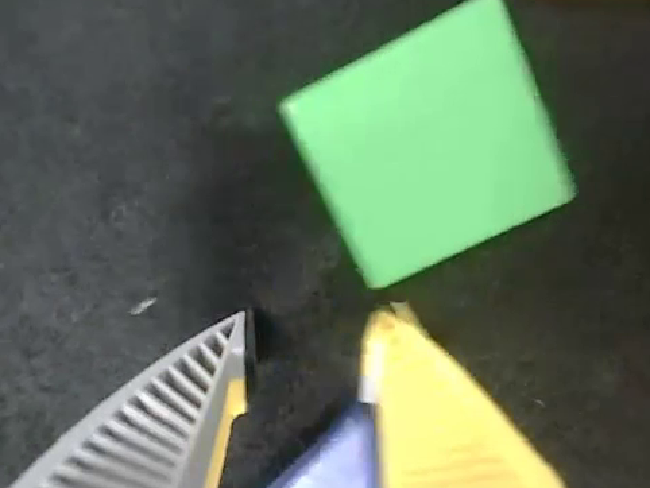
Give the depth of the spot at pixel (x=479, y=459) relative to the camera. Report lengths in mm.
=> 90mm.
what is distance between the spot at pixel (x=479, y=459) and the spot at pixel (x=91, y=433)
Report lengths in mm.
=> 57mm.
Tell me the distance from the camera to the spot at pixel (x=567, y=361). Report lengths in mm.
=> 116mm.
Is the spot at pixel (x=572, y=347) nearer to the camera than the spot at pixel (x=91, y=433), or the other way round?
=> The spot at pixel (x=91, y=433).
